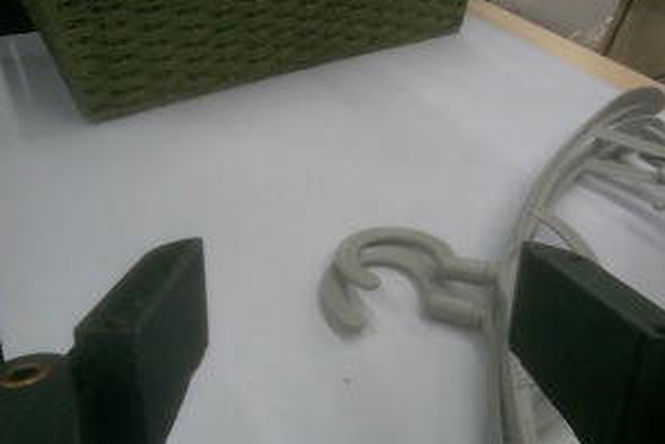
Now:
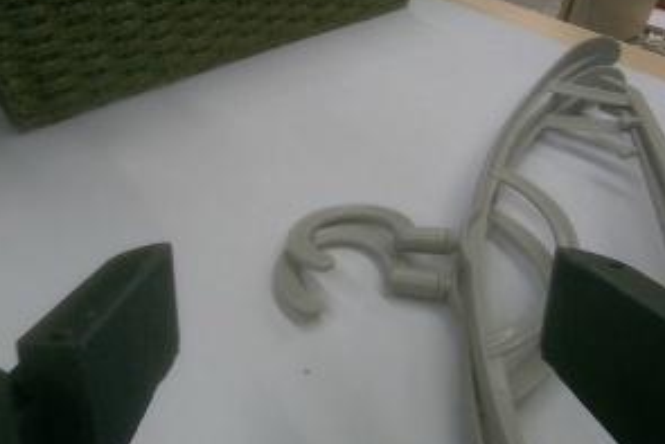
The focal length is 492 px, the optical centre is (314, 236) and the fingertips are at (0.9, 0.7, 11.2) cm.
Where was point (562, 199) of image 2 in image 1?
[595, 242]
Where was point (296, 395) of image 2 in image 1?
[336, 402]
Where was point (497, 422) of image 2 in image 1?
out of view
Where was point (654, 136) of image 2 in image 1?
out of view
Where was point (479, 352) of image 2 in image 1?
[508, 381]
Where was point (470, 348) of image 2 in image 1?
[499, 376]
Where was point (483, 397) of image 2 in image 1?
[509, 422]
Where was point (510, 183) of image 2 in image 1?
[548, 223]
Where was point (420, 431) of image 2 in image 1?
out of view
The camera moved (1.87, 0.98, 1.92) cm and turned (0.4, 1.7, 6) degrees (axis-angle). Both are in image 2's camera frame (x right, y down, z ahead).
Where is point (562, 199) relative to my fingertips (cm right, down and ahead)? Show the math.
Match in image 1: (595, 242)
Lens distortion: small
Corrected for the turn = (595, 242) rotated by (-0.4, -1.7, -6) degrees = (575, 217)
Parallax in y = 217 - 199 = 18 px
Pixels from centre = 217 - 236 = -19 px
Depth = (focal length * move down - pixels from centre * move ahead) / parallax = (492 * 0.98 - (-19) * 1.92) / 18 = (482.16 - (-36.48)) / 18 = 518.64 / 18 = 28.8 cm
Right of the camera = (x - centre x) * depth / focal length = (562 - 314) * 28.8 / 492 = 14.5 cm
Down from the camera = (y - centre y) * depth / focal length = (199 - 236) * 28.8 / 492 = -2.2 cm
Offset = (right, down, depth) - fingertips = (14.5, -2.2, 28.8) - (0.9, 0.7, 11.2) = (13.6, -2.9, 17.6) cm
Between the fingers? no
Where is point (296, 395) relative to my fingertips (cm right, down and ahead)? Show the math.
Match in image 1: (336, 402)
Lens distortion: small
Corrected for the turn = (336, 402) rotated by (-0.4, -1.7, -6) degrees = (339, 403)
Parallax in x = 339 - 296 = 43 px
Pixels from centre = 339 - 314 = 25 px
Depth = (focal length * move right - pixels from centre * move ahead) / parallax = (492 * 1.87 - 25 * 1.92) / 43 = (920.04 - 48) / 43 = 872.04 / 43 = 20.3 cm
Right of the camera = (x - centre x) * depth / focal length = (296 - 314) * 20.3 / 492 = -0.7 cm
Down from the camera = (y - centre y) * depth / focal length = (395 - 236) * 20.3 / 492 = 6.6 cm
Offset = (right, down, depth) - fingertips = (-0.7, 6.6, 20.3) - (0.9, 0.7, 11.2) = (-1.6, 5.9, 9.1) cm
Between the fingers? no
